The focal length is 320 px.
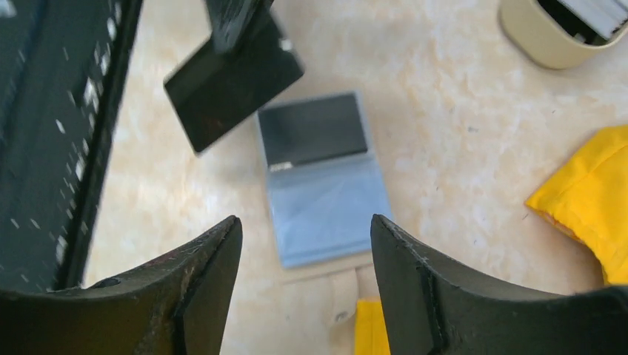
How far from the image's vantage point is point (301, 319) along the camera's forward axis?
0.248m

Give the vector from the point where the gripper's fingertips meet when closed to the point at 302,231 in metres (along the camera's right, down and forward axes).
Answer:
(-0.005, 0.021, 0.103)

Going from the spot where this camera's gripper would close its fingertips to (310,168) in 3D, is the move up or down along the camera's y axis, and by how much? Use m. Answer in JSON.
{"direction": "up", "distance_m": 0.029}

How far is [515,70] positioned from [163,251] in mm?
361

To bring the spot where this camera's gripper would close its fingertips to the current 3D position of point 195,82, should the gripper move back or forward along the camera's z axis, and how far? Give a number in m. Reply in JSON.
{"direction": "forward", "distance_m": 0.036}

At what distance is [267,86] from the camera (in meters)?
0.167

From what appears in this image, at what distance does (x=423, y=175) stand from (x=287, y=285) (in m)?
0.149

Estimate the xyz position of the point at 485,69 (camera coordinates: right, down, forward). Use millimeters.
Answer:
(167, -108, 309)

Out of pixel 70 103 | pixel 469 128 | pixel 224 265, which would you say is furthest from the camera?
pixel 469 128

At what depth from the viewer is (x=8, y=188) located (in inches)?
9.44

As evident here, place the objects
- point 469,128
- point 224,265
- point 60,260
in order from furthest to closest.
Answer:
point 469,128 > point 60,260 > point 224,265

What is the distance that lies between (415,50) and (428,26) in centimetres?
3.2

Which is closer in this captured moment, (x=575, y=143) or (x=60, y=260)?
(x=60, y=260)

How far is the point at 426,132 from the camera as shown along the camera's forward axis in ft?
0.949

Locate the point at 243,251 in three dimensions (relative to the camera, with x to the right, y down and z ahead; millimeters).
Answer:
(-56, 57, 253)

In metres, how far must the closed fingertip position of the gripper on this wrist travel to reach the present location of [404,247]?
0.056

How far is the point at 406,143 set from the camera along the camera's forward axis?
285 mm

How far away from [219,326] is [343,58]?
0.251m

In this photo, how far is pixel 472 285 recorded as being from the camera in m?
0.074

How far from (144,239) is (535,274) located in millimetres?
328

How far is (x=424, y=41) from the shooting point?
1.009 feet

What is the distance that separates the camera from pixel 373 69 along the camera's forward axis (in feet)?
0.970

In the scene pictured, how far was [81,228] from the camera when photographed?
0.244 metres

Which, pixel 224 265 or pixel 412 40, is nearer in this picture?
pixel 224 265

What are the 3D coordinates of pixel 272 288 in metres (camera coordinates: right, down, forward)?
(-0.033, 0.085, 0.250)

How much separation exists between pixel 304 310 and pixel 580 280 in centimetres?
24.5

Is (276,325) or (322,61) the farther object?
(322,61)
